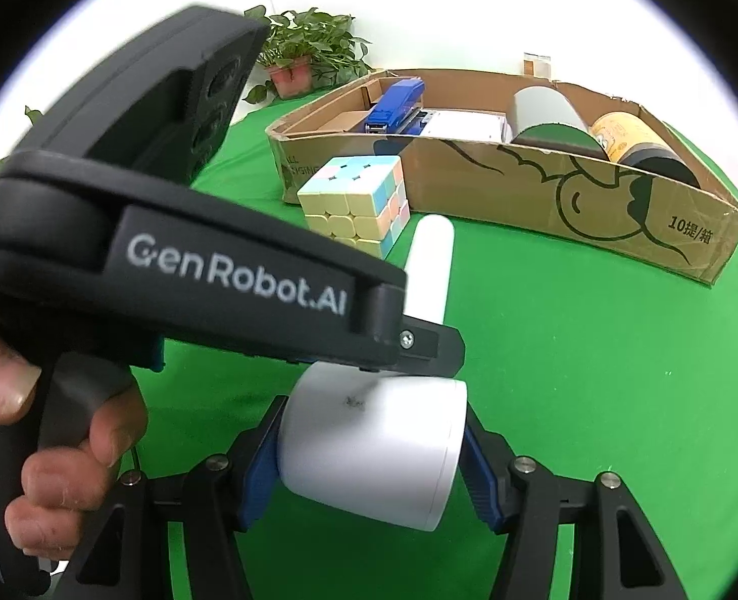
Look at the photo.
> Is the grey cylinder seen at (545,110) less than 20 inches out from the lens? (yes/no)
Yes.
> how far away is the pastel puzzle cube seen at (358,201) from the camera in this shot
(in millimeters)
Its depth is about 185 millimeters.
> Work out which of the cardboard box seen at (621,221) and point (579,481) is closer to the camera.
That would be point (579,481).
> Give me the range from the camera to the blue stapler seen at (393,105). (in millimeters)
Looks like 238 millimeters.
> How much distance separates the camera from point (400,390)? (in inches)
Around 3.8 inches.
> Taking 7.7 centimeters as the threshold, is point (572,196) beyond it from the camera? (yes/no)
Yes.
